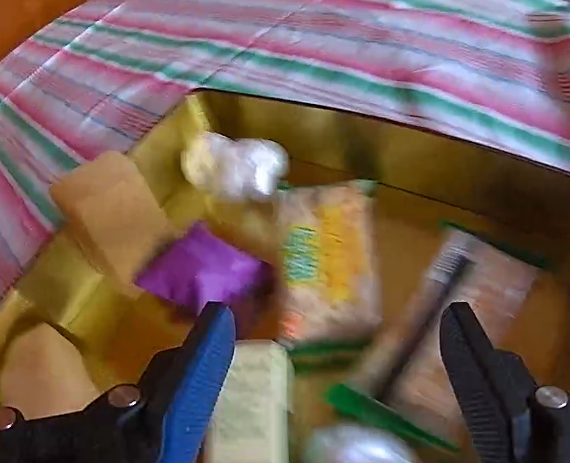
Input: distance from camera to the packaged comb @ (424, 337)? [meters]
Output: approx. 0.175 m
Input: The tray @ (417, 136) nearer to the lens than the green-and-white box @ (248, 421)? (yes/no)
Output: no
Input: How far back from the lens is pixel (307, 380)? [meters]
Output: approx. 0.196 m
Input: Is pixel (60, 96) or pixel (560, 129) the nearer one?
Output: pixel (560, 129)
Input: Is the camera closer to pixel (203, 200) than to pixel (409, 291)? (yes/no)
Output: no
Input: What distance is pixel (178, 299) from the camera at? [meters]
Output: approx. 0.232 m
